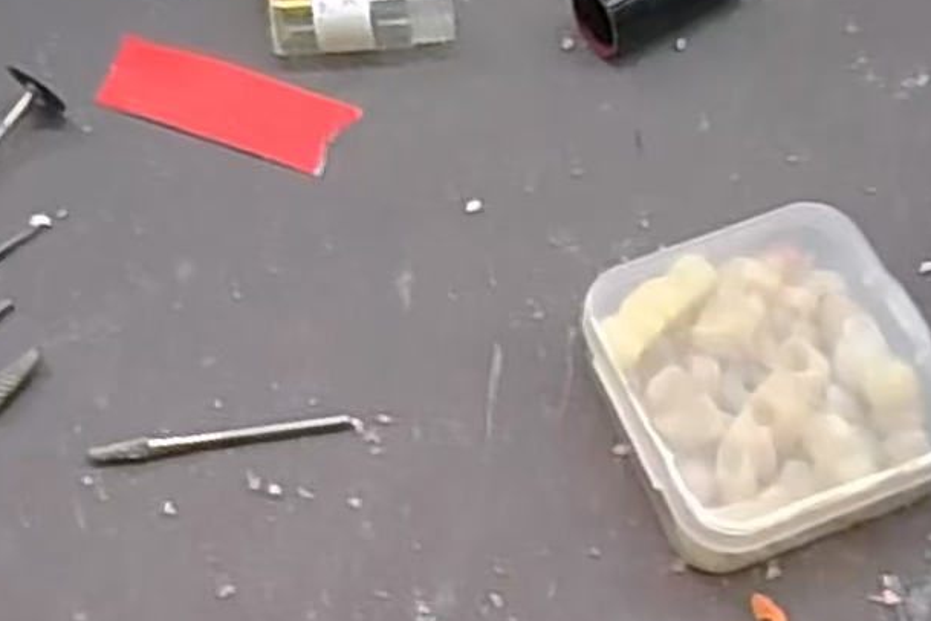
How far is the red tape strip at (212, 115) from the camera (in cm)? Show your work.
Opposite edges: (109, 65), (334, 140)
Actual size ≈ 5.5 cm
Size in pixels = √((334 − 109)² + (140 − 65)²) = 237 px
Focal length ≈ 1190 px
Depth = focal length × actual size / size in pixels = 1190 × 5.5 / 237 = 27.6 cm
